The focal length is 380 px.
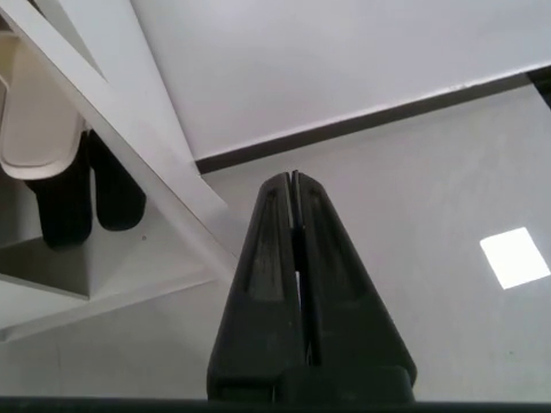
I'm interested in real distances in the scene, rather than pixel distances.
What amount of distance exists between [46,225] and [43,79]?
0.894ft

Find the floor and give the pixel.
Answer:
[450,172]

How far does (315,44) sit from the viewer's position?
0.579 m

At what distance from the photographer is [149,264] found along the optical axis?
0.835 metres

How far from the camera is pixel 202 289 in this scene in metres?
0.872

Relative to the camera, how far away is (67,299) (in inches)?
28.67

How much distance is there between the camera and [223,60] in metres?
0.553

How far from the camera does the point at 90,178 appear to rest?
0.628m

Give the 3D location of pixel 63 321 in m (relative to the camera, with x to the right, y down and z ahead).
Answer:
(-0.493, 0.269, 0.855)

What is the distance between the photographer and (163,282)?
0.840m

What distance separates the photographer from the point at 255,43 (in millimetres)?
539

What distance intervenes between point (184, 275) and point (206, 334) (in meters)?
0.141

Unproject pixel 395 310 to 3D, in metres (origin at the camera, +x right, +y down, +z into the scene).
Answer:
(0.268, 0.233, 0.847)
